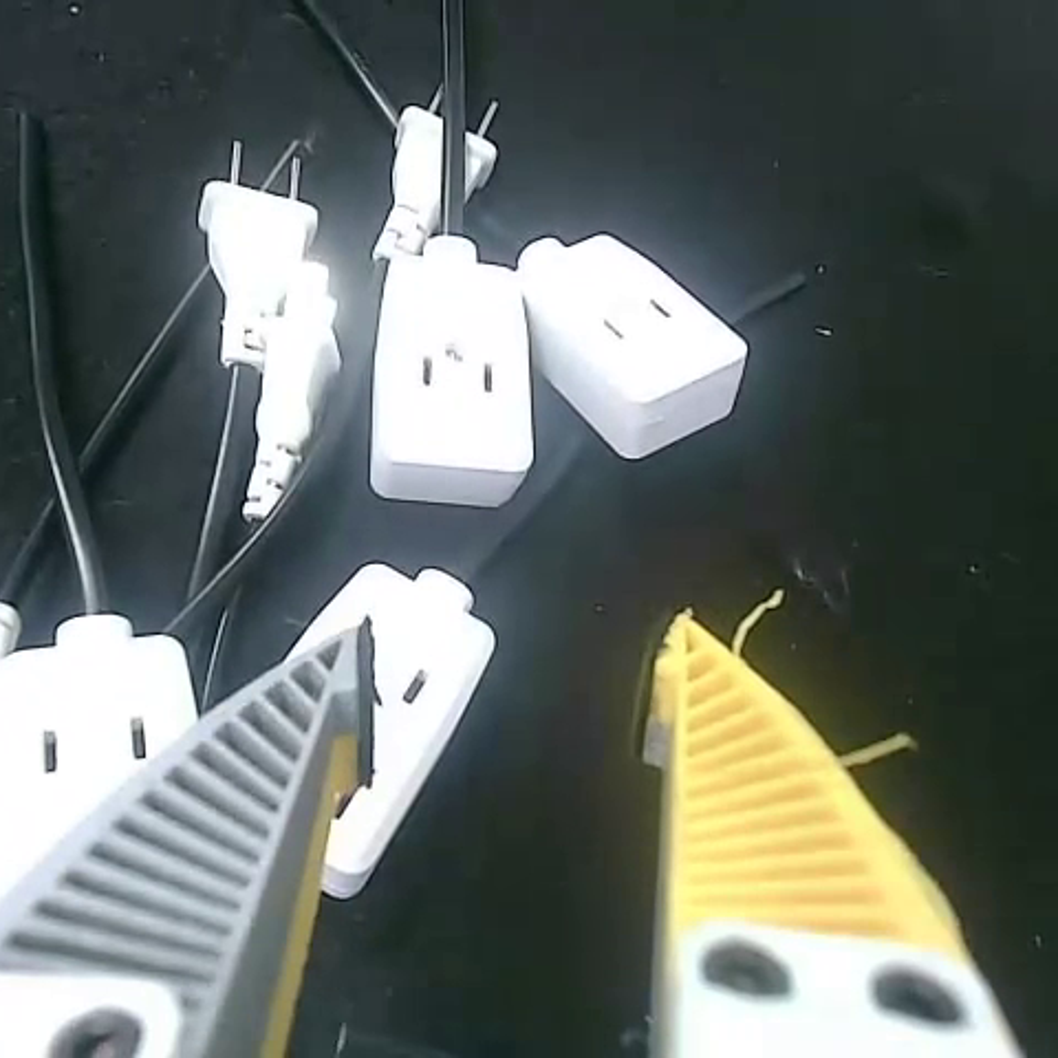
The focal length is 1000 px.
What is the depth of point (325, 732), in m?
0.110
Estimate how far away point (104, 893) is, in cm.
8.4
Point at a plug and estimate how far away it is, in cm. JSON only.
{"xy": [646, 364], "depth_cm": 20.2}
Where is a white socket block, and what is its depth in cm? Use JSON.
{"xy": [433, 644], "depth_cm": 17.1}
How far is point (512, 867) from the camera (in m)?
0.173
